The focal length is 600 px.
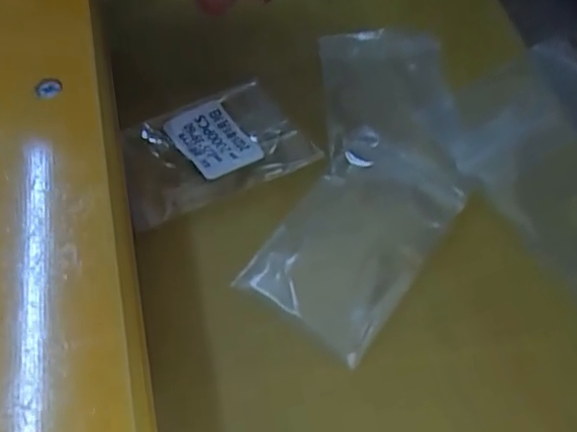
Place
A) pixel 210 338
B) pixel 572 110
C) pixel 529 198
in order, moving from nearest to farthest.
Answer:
pixel 210 338 → pixel 529 198 → pixel 572 110

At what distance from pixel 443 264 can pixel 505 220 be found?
0.02 meters

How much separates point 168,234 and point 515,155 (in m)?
0.10

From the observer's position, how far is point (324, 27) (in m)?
0.22

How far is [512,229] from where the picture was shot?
0.17 m

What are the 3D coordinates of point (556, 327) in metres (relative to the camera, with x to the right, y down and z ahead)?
(0.067, 0.028, 0.154)

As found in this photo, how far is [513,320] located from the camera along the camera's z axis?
15.3 cm

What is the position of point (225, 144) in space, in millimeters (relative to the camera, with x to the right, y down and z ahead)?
(-19, -22, 182)

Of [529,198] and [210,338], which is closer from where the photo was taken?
[210,338]

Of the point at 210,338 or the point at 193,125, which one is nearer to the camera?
the point at 210,338

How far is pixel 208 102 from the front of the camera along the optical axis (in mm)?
191

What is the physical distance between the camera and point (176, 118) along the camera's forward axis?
18.6cm

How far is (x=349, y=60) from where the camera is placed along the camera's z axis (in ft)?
0.68

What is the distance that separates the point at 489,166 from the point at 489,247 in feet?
0.09

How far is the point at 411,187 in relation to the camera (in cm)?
17.6

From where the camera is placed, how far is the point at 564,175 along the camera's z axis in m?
0.18

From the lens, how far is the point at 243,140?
0.18 metres

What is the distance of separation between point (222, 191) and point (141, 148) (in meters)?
0.03

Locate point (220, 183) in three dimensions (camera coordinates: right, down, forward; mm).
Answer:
(-20, -10, 175)

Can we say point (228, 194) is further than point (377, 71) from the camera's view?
No

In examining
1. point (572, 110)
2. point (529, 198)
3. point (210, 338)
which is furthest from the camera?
point (572, 110)

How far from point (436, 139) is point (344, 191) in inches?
1.35
